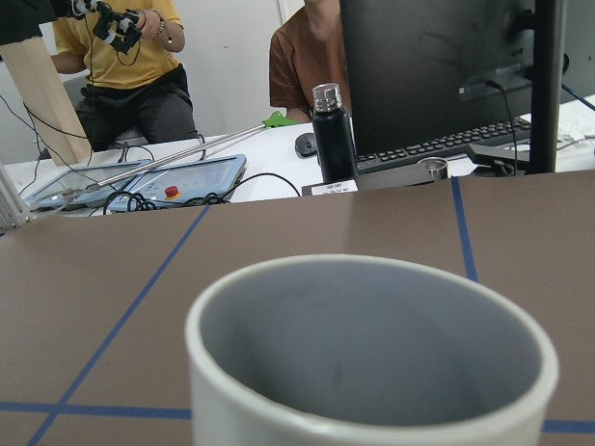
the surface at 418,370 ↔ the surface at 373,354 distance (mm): 15
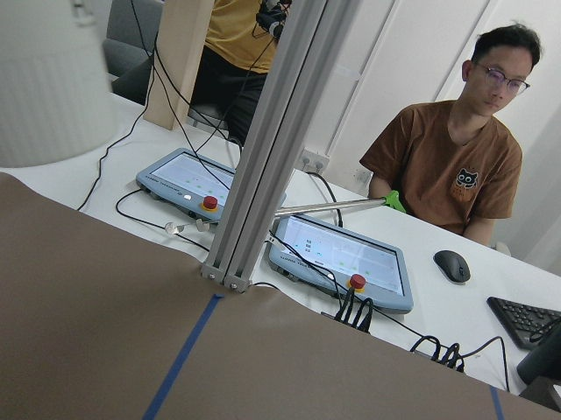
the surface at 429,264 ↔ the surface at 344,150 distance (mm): 1513
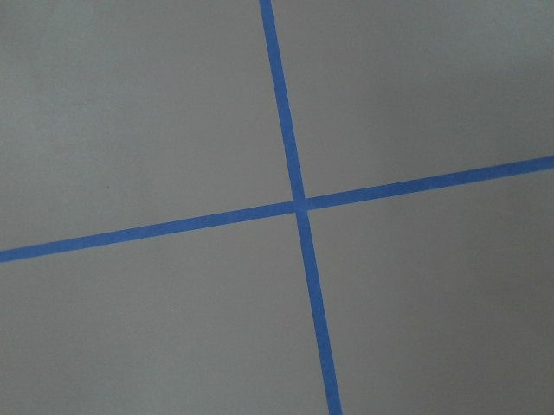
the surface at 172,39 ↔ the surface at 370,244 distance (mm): 242
